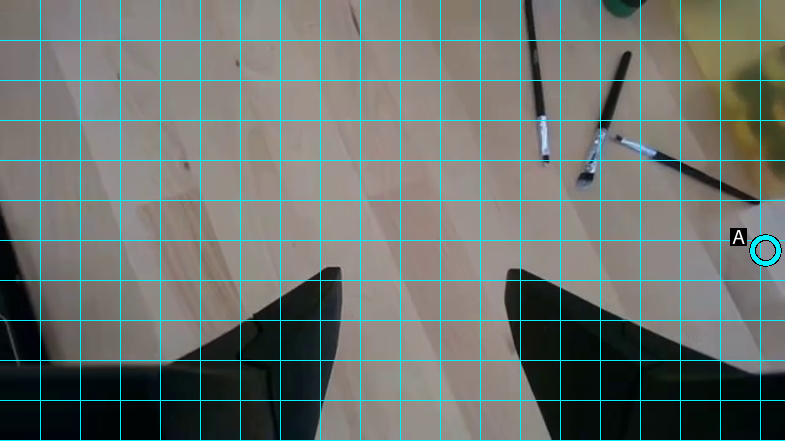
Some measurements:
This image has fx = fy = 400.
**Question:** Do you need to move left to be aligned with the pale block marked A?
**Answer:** No

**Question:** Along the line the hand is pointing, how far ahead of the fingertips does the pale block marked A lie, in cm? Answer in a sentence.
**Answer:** The pale block marked A is 19.7 centimetres ahead.

